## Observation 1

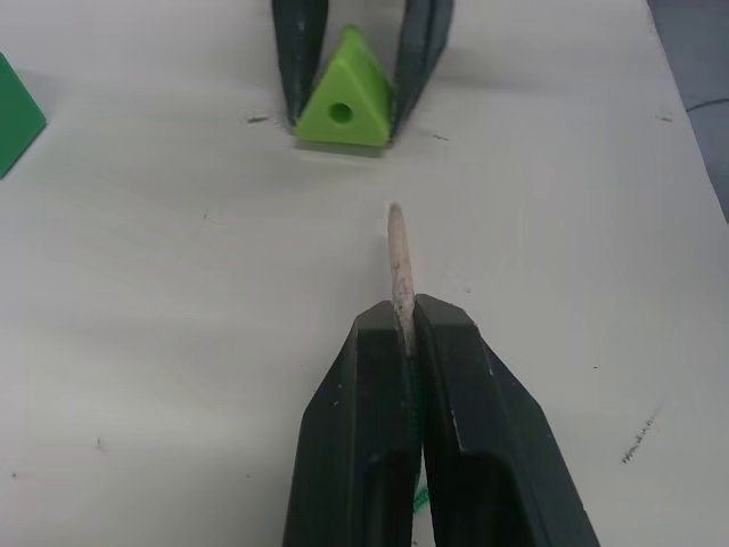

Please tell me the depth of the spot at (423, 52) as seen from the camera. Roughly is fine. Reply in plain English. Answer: The spot at (423, 52) appears at a camera distance of 5 inches.
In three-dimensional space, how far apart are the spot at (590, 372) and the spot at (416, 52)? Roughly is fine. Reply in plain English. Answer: distance from the spot at (590, 372) to the spot at (416, 52) is roughly 4 inches
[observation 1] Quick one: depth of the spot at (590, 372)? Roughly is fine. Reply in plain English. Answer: The spot at (590, 372) appears at a camera distance of 4 inches.
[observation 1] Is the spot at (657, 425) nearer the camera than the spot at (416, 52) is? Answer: Yes.
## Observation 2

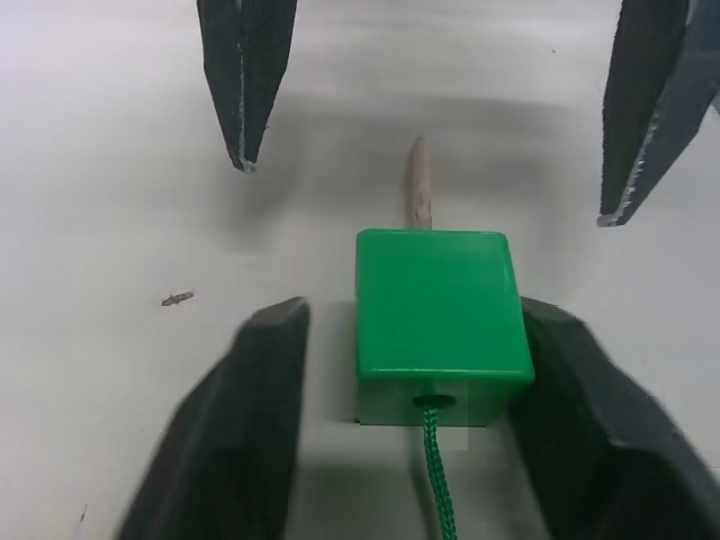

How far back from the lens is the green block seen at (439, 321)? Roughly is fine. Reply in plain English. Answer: The green block seen at (439, 321) appears at a camera distance of 3 inches.
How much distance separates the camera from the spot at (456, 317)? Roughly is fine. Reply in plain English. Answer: The spot at (456, 317) has a depth from the camera of 3 inches.
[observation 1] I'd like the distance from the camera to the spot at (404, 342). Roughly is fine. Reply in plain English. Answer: From where the picture was taken, the spot at (404, 342) is about 3 inches away.
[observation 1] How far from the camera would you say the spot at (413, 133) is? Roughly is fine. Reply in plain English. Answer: Measured from the camera, the spot at (413, 133) is 6 inches away.
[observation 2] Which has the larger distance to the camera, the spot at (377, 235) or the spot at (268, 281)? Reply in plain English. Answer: Of the spot at (377, 235) and the spot at (268, 281), the more distant from the viewpoint is the spot at (268, 281).
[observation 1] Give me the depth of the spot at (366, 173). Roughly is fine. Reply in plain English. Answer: The scene depth at the spot at (366, 173) is 6 inches.
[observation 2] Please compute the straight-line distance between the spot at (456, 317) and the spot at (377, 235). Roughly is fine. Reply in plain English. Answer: The estimated distance from the spot at (377, 235) to the spot at (456, 317) is 1 inch.
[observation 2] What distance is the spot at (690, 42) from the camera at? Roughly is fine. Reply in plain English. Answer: From the lens, the spot at (690, 42) is about 3 inches away.
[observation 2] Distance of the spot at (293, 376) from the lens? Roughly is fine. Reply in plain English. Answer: The spot at (293, 376) lies at roughly 3 inches from the camera.
